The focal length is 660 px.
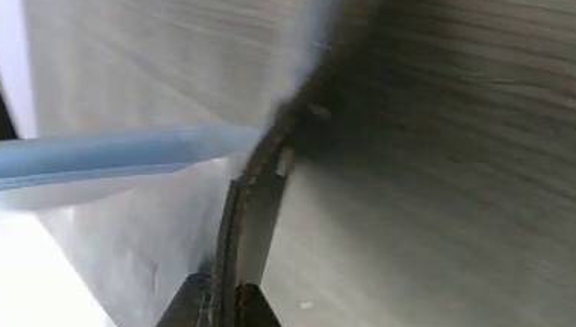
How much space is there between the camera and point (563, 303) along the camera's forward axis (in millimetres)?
156

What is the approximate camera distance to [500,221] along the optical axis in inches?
6.66

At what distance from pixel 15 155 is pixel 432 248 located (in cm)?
11.6

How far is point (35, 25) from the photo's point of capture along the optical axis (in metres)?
0.59

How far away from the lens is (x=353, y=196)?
220 millimetres

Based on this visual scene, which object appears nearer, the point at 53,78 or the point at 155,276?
the point at 155,276

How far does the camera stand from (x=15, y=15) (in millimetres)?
685

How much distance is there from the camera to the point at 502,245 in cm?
16.9

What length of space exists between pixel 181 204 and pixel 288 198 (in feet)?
0.41

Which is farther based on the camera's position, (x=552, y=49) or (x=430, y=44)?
(x=430, y=44)

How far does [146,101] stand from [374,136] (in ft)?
0.67

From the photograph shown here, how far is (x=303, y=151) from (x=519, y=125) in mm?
96

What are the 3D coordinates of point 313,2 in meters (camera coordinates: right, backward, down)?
(0.008, -0.222, -0.053)

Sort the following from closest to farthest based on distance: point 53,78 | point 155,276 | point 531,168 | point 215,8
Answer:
point 155,276, point 531,168, point 215,8, point 53,78

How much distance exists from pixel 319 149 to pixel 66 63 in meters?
0.36

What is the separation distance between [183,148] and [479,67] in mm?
76

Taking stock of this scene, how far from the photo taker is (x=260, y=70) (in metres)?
0.26

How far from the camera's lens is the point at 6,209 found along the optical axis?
134 mm

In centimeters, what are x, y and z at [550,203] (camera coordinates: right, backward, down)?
(6.0, -15.5, 0.9)

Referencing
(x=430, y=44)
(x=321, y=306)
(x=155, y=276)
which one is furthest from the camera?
(x=321, y=306)

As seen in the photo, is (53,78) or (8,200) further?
(53,78)

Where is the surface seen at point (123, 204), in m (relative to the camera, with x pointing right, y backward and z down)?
(-0.034, -0.134, 0.009)

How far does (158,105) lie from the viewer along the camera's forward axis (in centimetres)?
36.0
